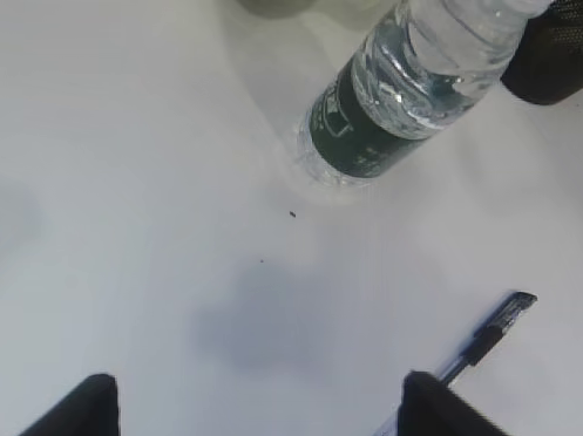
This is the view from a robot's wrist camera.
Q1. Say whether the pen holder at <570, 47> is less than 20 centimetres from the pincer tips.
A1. no

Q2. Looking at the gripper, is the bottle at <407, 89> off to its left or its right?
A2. right

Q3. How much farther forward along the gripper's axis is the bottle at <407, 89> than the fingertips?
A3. 16.7 centimetres

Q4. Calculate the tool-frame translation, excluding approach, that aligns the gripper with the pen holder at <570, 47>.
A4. right: 19.9 centimetres, then up: 6.7 centimetres

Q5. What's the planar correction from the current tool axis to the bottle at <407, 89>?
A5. right: 6.7 centimetres, then up: 5.2 centimetres

